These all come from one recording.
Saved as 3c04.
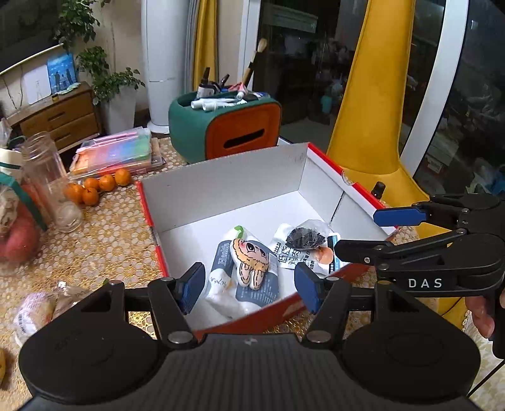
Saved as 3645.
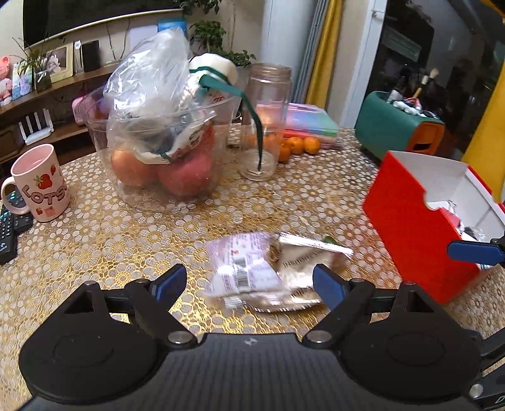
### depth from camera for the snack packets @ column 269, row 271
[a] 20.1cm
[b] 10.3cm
a

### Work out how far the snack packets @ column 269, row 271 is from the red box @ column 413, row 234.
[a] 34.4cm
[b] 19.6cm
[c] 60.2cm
b

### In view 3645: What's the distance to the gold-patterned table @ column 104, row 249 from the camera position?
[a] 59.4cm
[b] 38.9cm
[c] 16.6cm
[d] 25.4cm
d

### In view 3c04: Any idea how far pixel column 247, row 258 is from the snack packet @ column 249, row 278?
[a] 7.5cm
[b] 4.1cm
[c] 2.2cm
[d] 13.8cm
c

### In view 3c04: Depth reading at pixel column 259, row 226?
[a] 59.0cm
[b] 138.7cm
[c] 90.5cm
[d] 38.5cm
d

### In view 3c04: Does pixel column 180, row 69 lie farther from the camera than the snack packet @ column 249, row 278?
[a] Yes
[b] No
a

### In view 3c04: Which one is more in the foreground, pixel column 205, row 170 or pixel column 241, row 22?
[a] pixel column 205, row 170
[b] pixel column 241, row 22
a

